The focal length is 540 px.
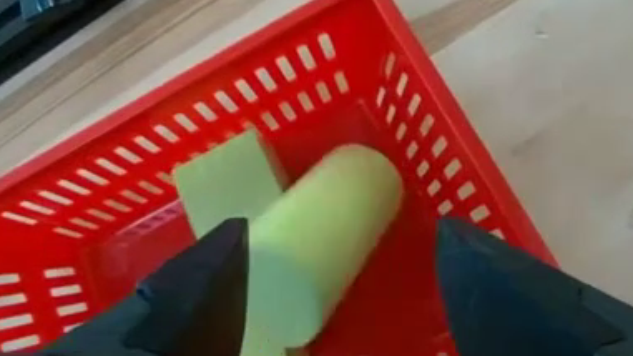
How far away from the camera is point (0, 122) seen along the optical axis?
22.5cm

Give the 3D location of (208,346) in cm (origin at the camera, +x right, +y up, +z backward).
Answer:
(-1.5, -2.3, -7.4)

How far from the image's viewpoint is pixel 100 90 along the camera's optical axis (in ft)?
0.72

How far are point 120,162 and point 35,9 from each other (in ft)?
0.27

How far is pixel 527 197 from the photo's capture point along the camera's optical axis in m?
0.18

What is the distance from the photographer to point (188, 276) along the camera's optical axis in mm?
78

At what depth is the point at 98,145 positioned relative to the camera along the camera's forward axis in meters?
0.16

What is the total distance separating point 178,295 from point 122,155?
10.7 cm

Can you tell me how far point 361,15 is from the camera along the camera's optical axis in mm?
153

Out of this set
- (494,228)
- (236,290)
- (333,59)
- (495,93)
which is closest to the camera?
(236,290)

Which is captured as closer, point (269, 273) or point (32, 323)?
point (269, 273)

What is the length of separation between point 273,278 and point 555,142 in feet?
0.35

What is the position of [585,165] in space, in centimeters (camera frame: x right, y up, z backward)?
(9.0, 0.4, -18.2)

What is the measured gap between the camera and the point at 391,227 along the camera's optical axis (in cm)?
18.9

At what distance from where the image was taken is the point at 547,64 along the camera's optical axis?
189 millimetres

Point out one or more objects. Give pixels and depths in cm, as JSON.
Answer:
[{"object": "red tray", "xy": [63, 207], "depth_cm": 17.8}, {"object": "flat green block", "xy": [221, 180], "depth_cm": 16.9}, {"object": "light green cylinder", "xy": [321, 238], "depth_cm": 14.8}]

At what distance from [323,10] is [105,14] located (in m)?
0.12

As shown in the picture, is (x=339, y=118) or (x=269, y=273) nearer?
(x=269, y=273)
